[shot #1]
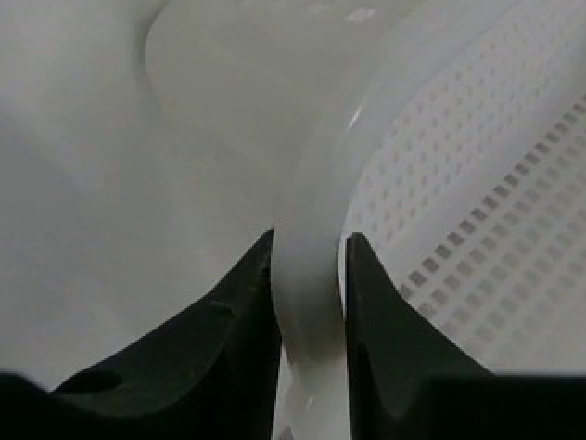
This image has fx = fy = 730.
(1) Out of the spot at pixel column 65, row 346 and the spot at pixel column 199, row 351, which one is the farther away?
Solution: the spot at pixel column 65, row 346
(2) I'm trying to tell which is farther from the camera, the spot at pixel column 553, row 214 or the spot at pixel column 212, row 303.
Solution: the spot at pixel column 553, row 214
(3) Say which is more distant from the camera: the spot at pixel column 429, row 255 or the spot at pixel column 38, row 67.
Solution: the spot at pixel column 429, row 255
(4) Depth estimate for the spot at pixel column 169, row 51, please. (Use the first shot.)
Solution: 0.188 metres
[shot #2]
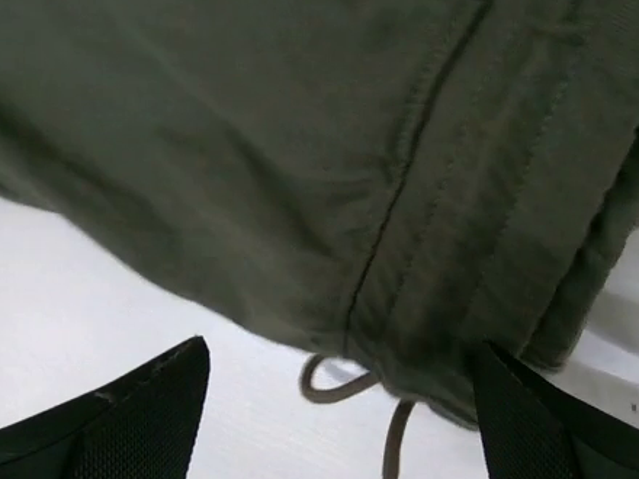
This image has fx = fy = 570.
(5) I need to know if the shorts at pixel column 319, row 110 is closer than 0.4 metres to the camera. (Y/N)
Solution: Y
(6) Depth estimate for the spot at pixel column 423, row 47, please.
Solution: 0.179 metres
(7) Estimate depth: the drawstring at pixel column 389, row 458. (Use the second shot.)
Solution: 0.242 metres
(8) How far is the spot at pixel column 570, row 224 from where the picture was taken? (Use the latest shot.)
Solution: 0.145 metres
